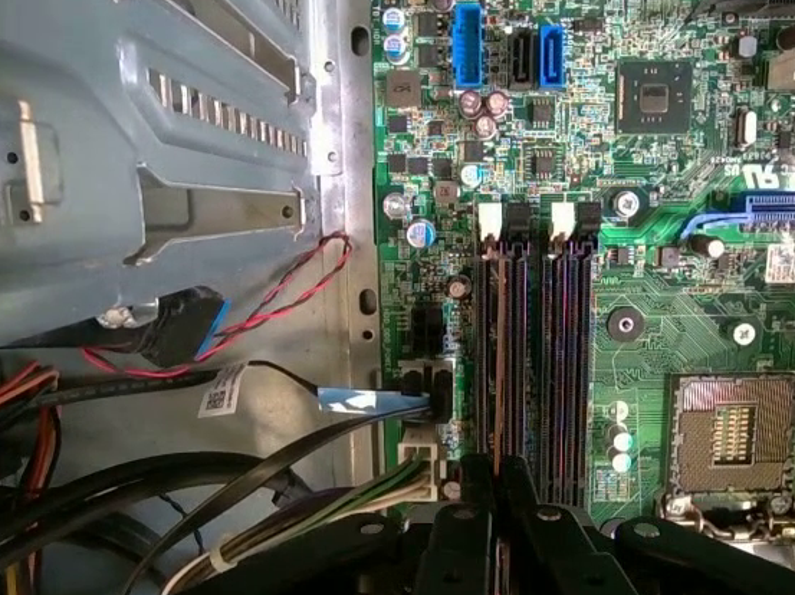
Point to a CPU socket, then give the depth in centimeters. (733,437), 19cm
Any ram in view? Yep.
